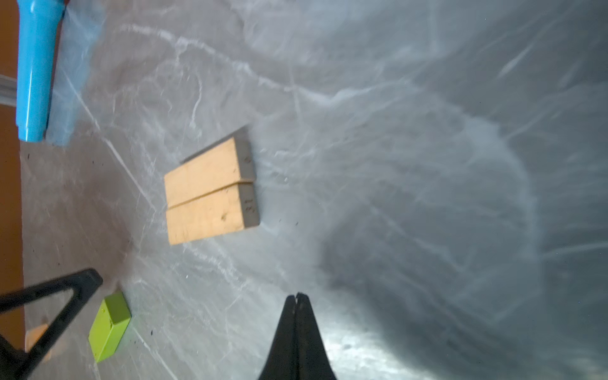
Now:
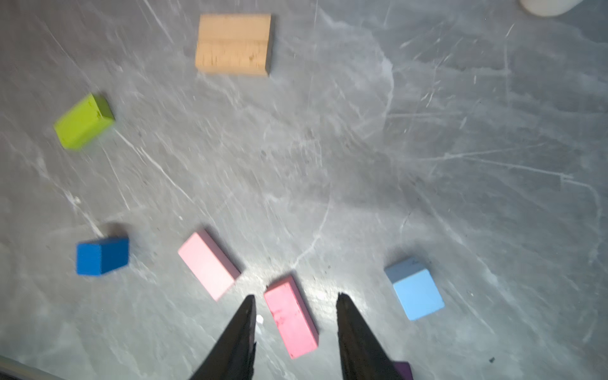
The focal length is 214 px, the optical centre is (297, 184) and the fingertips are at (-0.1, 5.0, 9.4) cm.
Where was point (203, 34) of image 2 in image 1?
[170, 200]
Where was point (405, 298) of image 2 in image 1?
out of view
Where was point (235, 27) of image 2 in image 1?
[197, 178]
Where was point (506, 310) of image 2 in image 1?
out of view
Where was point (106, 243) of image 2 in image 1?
out of view
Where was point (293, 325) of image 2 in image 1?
out of view
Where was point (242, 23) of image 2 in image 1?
[204, 168]
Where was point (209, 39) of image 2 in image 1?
[176, 205]
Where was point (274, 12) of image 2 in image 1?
[243, 125]
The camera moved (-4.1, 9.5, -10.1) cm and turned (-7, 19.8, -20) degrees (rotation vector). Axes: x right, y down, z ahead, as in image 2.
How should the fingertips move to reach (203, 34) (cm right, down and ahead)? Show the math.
In image 1: (170, 200)
Lens distortion: small
With the camera's turn undone = (170, 200) rotated by (7, -19.8, 20) degrees = (45, 98)
Disparity in x = 45 − 203 = -158 px
Pixels from centre = 45 − 297 = -252 px
Depth = (focal length × move right − pixels from centre × move ahead) ÷ disparity = (214 × (-4.1) − (-252) × (-10.1)) ÷ (-158) = (-877.4 − 2545.2) ÷ (-158) = -3422.6 ÷ (-158) = 21.7 cm
Right of the camera ≈ -9.5 cm
Down from the camera ≈ -14.3 cm
From the fingertips = (right, down, depth) − fingertips = (-9.5, -14.3, 21.7) − (-0.1, 5.0, 9.4) = (-9.4, -19.3, 12.3) cm
Between the fingers? no
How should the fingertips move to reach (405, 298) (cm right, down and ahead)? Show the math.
In image 1: out of view, so can't triangulate
Estimated depth ≈ 16.7 cm
Right of the camera ≈ 8.5 cm
Down from the camera ≈ 8.4 cm
From the fingertips = (right, down, depth) − fingertips = (8.5, 8.4, 16.7) − (-0.1, 5.0, 9.4) = (8.6, 3.4, 7.3) cm
Between the fingers? no
